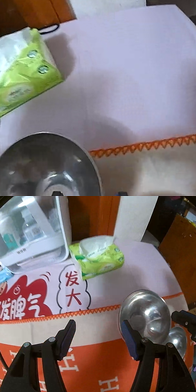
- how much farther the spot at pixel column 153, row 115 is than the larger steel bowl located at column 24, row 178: 7.2cm
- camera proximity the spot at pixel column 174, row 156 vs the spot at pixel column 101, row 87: the spot at pixel column 174, row 156
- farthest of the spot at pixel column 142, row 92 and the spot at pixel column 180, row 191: the spot at pixel column 142, row 92
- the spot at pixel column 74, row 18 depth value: 40.7cm
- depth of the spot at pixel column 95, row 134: 24.0cm
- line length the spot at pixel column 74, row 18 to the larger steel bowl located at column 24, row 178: 35.0cm
